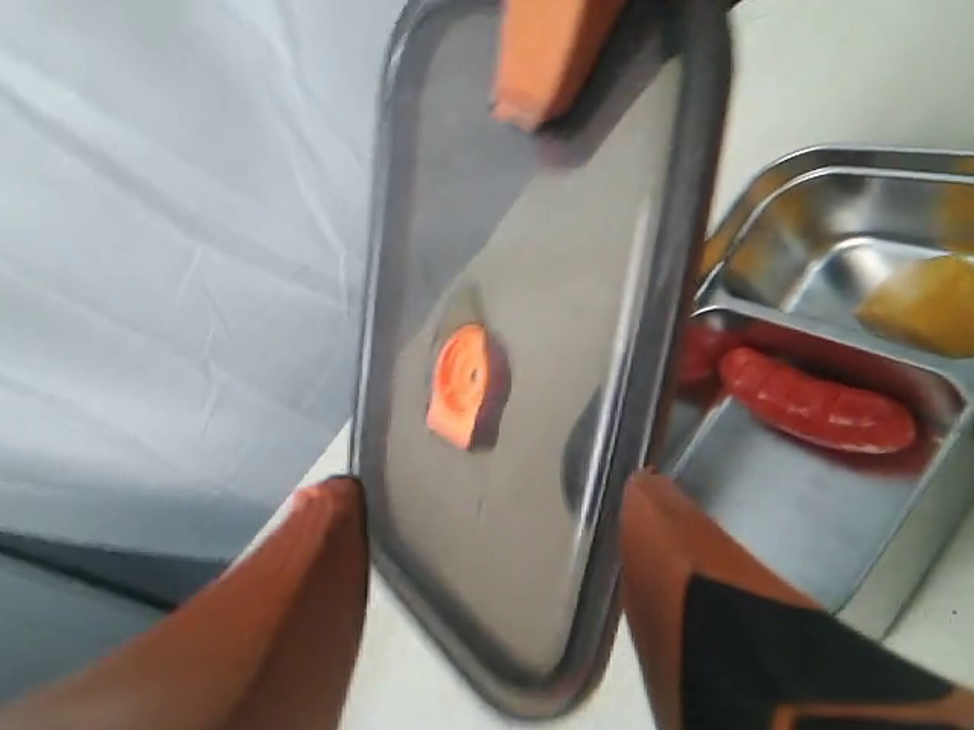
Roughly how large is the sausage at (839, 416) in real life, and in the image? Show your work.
Real size ≈ 8.8 cm
Opposite edges: (721, 374), (911, 442)
Apparent size = √((911 − 721)² + (442 − 374)²) = 202 px
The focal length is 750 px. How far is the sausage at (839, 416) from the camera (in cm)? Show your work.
Depth = focal length × real size / apparent size = 750 × 8.8 / 202 = 32.7 cm
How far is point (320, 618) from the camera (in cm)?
9.1
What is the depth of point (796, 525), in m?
0.326
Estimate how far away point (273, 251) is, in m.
0.627
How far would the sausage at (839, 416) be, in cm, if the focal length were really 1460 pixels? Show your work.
Depth = focal length × real size / apparent size = 1460 × 8.8 / 202 = 63.6 cm
